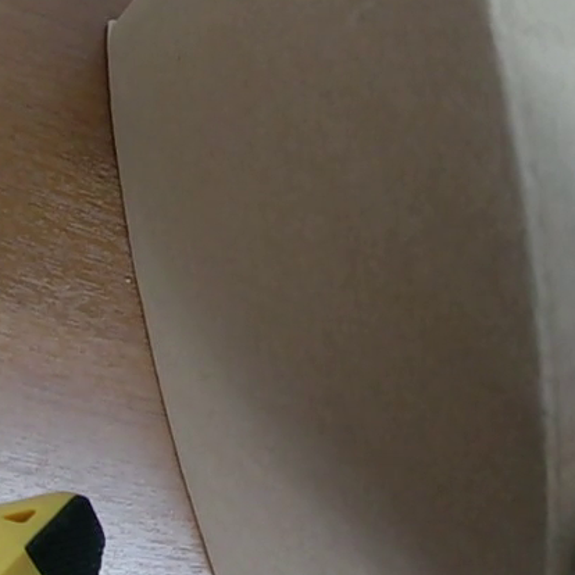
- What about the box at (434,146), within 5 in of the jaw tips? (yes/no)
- Yes
